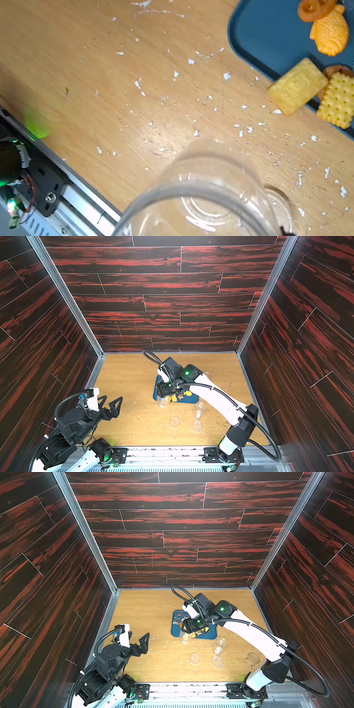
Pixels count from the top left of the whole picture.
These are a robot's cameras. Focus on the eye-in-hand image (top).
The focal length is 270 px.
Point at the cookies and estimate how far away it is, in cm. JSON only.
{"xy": [338, 36], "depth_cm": 27.5}
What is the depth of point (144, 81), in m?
0.367
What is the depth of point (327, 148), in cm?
29.9
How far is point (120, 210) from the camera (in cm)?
38.7
